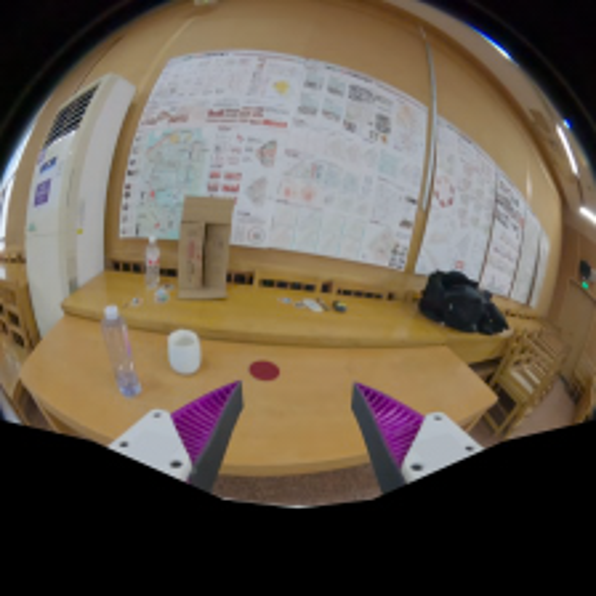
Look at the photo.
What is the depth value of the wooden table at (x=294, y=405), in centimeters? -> About 55.4 cm
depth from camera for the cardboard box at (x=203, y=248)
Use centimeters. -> About 93.7 cm
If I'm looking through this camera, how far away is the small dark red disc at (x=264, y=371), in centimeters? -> About 66.0 cm
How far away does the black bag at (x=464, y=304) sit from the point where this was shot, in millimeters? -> About 1039 mm
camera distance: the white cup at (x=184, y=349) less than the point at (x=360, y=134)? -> Yes
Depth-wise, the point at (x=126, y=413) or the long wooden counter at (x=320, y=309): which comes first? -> The point at (x=126, y=413)
